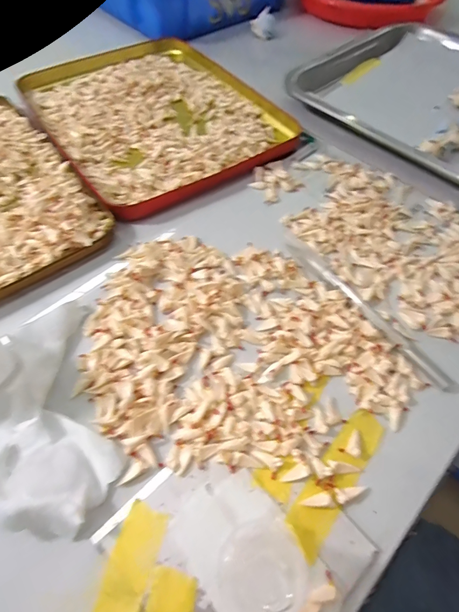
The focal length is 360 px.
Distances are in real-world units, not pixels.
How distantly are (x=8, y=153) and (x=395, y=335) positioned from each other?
342mm

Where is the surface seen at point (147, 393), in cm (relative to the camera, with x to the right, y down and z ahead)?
(-4.6, 4.9, 20.1)

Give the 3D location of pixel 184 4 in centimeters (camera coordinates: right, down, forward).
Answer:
(-5.5, -36.8, 43.3)

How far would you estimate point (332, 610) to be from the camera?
15.2cm

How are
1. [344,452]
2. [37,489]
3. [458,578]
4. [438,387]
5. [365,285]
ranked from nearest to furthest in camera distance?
1. [37,489]
2. [344,452]
3. [438,387]
4. [365,285]
5. [458,578]

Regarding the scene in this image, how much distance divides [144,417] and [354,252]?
18.7cm

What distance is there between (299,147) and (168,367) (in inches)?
9.95

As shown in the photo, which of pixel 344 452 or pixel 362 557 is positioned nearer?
pixel 362 557

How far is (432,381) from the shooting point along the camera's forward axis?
8.38 inches

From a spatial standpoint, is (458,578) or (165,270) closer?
(165,270)

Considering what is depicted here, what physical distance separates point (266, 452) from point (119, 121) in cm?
32.4

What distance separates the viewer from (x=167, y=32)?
1.457 ft

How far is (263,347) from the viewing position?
225 mm

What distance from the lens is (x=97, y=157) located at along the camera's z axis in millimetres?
317

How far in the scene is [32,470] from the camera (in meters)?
0.172

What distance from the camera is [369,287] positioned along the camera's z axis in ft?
0.807

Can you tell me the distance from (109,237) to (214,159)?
0.114m

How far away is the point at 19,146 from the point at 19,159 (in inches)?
0.46

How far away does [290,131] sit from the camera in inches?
13.50

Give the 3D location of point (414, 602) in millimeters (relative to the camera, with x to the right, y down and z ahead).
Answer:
(145, 233, 280)

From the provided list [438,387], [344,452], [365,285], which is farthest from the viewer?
[365,285]

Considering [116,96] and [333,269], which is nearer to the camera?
[333,269]

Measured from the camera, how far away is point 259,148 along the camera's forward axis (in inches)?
13.05
